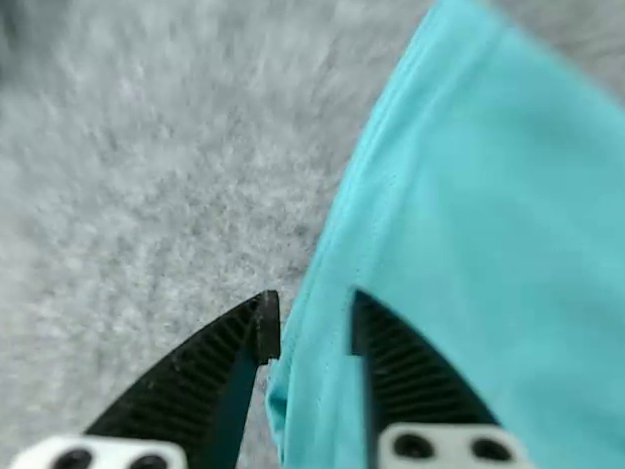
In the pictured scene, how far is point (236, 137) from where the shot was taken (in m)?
0.143

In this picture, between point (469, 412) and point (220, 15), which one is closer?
point (469, 412)

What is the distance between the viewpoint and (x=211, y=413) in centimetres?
8.5

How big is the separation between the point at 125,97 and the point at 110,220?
1.53 inches

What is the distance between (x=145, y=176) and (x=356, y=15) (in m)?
0.081

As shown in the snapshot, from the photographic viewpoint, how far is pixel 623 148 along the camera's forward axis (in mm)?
148

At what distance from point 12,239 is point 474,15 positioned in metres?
0.160

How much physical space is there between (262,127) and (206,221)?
35 mm

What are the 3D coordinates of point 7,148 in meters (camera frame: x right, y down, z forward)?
(-0.094, -0.026, 0.138)

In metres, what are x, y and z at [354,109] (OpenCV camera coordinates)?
(0.013, -0.039, 0.145)

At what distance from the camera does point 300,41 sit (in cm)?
13.9

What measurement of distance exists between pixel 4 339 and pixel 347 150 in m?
0.130

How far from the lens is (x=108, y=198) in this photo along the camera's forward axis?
0.471ft

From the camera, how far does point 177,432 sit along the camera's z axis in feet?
0.262

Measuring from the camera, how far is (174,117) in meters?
0.140

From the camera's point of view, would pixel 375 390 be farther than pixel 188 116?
No

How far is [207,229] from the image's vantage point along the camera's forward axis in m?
0.148

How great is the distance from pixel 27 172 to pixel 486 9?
0.494 ft

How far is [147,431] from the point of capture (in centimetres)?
7.9

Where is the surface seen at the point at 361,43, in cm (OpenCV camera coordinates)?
(1.5, -5.8, 14.1)

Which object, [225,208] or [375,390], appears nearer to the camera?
[375,390]
